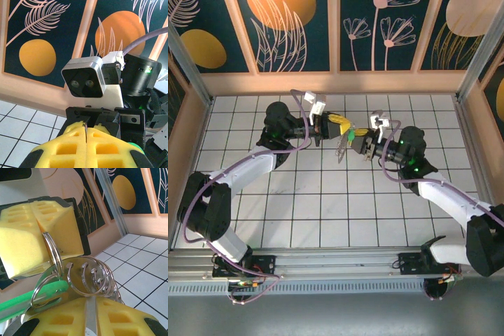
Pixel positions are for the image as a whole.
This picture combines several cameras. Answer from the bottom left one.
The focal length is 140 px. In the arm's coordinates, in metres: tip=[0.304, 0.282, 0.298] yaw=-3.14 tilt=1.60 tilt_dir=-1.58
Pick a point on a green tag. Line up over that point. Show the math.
Green tag: at (18, 304)
Going straight down, the gripper lands at: (91, 304)
Offset right in the image ≈ -0.029 m
Offset up in the image ≈ -0.015 m
Image right, in the arm's axes = (cos(yaw), sin(yaw)) = (cos(-3.14), sin(-3.14)) = (-1.000, -0.002)
Image up, in the arm's axes = (-sin(yaw), cos(yaw)) = (0.002, -1.000)
Move = offset right · image right + offset up · image up = -0.029 · (-1.000, -0.002) + (-0.015) · (0.002, -1.000) = (0.029, 0.015) m
Goal = tip + move = (0.304, 0.282) + (0.029, 0.015) = (0.333, 0.297) m
Length of the move = √(0.029² + 0.015²) = 0.033 m
Lined up to begin with (within 0.02 m)? 0.033 ≥ 0.02, so no
